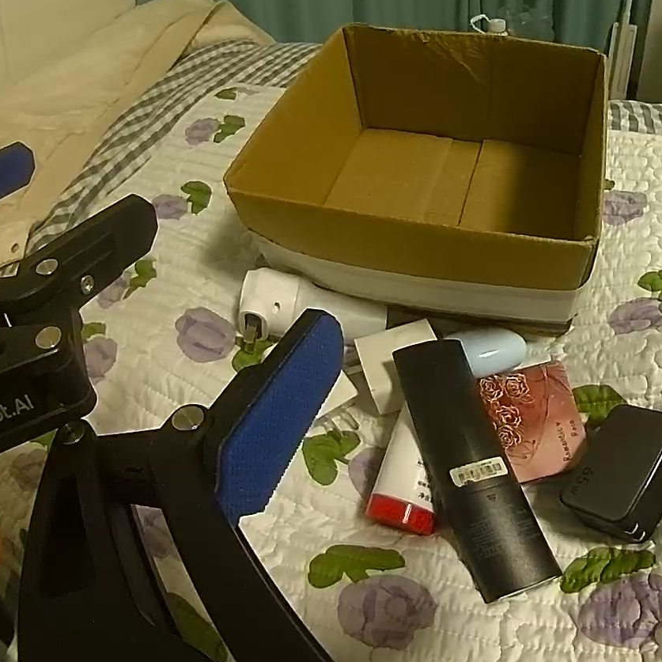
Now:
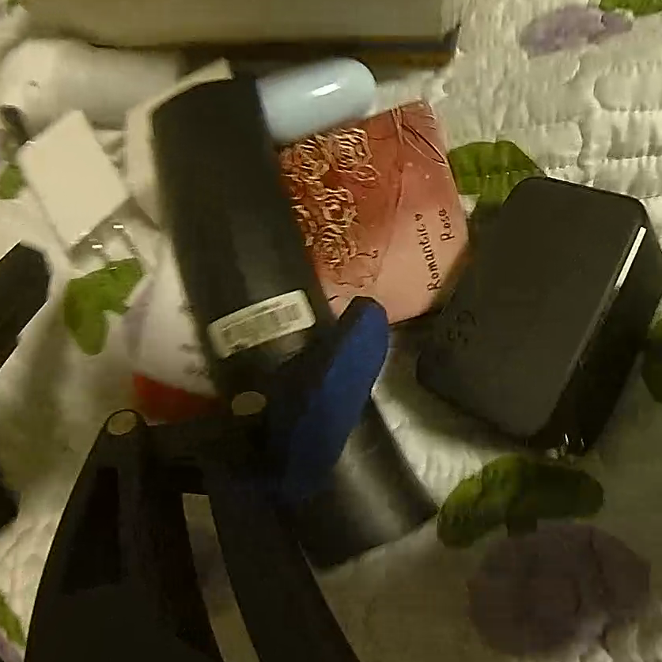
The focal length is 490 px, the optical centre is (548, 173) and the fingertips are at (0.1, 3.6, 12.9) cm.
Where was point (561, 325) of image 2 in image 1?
[636, 475]
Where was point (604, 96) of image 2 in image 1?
[660, 361]
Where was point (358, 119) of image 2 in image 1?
[518, 367]
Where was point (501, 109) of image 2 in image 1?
[602, 367]
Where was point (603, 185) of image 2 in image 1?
[658, 408]
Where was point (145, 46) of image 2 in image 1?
[359, 297]
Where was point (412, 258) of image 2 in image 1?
[555, 444]
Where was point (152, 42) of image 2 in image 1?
[366, 296]
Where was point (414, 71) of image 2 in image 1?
[544, 337]
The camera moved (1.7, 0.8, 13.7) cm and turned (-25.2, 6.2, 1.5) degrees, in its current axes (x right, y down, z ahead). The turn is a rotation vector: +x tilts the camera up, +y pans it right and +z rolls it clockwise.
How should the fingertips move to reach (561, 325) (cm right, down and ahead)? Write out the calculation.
Match in image 1: (636, 475)
Lens distortion: too large to triangulate
Depth by eye ≈ 10.7 cm
Right of the camera ≈ 0.3 cm
Down from the camera ≈ 3.5 cm
From the fingertips = (right, down, depth) − fingertips = (0.3, 3.5, 10.7) − (0.1, 3.6, 12.9) = (0.2, -0.1, -2.2) cm
If I closed now, would that point be between the fingertips? yes
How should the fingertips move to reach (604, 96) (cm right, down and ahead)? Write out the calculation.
Match in image 1: (660, 361)
Lens distortion: too large to triangulate
Depth by eye ≈ 15.1 cm
Right of the camera = (x − centre x) × depth / focal length = (604 − 548) × 15.1 / 490 = 1.7 cm
Down from the camera = (y − centre y) × depth / focal length = (96 − 173) × 15.1 / 490 = -2.4 cm
From the fingertips = (right, down, depth) − fingertips = (1.7, -2.4, 15.1) − (0.1, 3.6, 12.9) = (1.6, -6.0, 2.2) cm
If I closed now, would that point be between the fingertips? no
